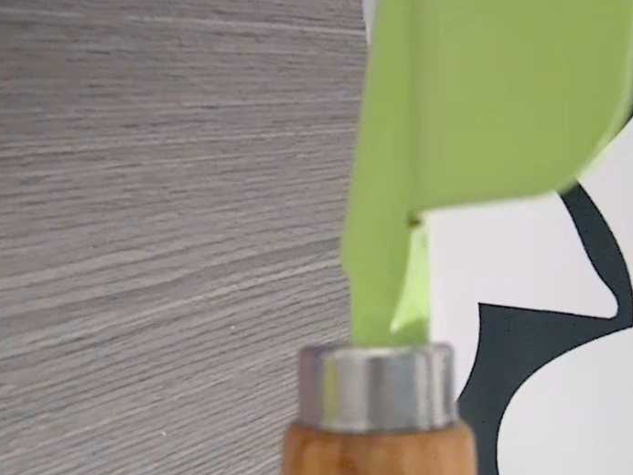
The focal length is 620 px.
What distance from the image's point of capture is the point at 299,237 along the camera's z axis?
25.0cm

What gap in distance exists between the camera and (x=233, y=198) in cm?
23.3

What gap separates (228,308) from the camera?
23.0 centimetres

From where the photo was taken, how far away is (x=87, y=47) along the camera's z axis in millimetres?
204

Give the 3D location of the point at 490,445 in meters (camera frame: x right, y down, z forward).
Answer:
(0.105, 0.116, 0.352)

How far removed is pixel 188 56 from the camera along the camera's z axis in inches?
8.81

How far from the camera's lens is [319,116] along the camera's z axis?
0.26m

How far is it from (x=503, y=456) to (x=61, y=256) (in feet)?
0.86

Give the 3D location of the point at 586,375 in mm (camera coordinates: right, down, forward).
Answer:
(138, 66, 295)

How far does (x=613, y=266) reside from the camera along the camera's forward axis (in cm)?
27.6

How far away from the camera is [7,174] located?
0.19 metres

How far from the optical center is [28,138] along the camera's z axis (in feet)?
0.64

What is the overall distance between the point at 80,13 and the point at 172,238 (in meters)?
0.07

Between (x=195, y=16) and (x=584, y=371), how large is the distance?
233 mm

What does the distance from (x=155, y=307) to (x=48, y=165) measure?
2.07 inches

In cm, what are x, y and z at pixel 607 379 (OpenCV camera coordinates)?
(14.5, 6.6, 28.6)
